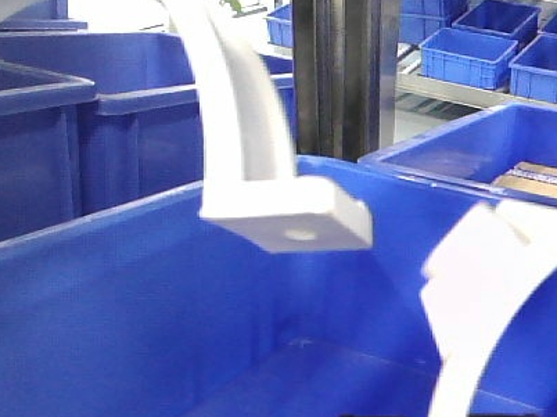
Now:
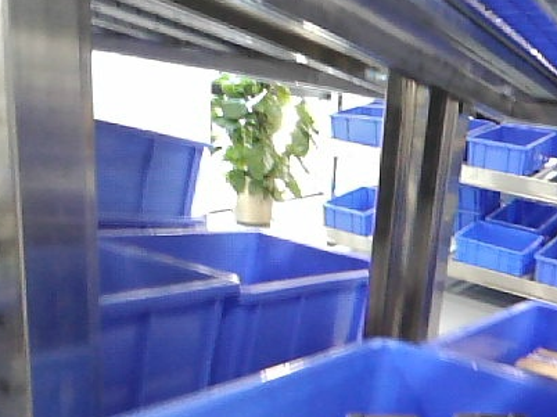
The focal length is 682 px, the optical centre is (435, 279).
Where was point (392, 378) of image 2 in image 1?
hidden
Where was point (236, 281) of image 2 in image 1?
[90, 87]
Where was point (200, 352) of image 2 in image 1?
[53, 190]
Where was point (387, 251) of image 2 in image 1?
[313, 39]
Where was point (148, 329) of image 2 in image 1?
out of view
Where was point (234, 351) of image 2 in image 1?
[110, 185]
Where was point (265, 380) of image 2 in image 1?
[88, 224]
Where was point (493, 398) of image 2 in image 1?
hidden
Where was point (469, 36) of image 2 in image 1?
out of view
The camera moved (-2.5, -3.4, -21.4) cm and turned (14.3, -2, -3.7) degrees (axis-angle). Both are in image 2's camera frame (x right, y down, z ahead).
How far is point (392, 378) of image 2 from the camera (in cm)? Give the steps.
Match in image 1: hidden, so can't triangulate
Depth ~ 76.6 cm
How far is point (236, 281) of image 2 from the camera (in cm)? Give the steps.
Match in image 1: (90, 87)
Lens distortion: small
Without the rotation = (90, 87) rotated by (-14.3, 2, 3.7) degrees = (140, 244)
Parallax in x = 140 - 236 = -96 px
Pixels from centre = 140 - 435 = -295 px
Depth = (focal length * move right - pixels from centre * move ahead) / parallax = (682 * (-2.5) - (-295) * (-21.4)) / (-96) = (-1705 - 6313) / (-96) = -8018 / (-96) = 83.5 cm
